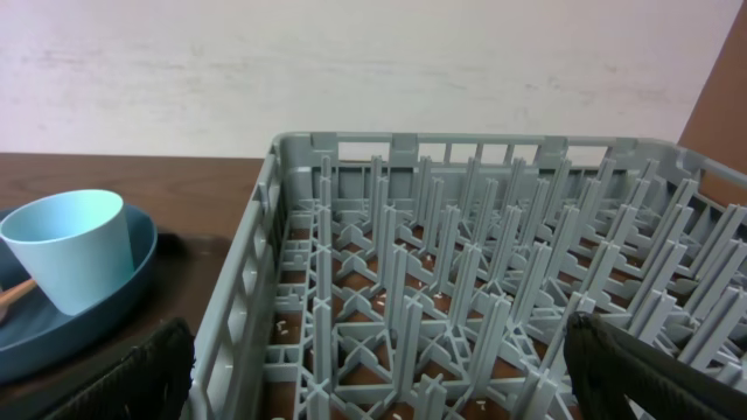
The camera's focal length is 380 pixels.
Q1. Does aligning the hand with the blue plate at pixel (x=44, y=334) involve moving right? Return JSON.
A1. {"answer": false}

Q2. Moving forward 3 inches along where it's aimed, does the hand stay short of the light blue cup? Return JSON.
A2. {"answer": true}

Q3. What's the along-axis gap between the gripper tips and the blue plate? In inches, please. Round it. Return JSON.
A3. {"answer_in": 4}

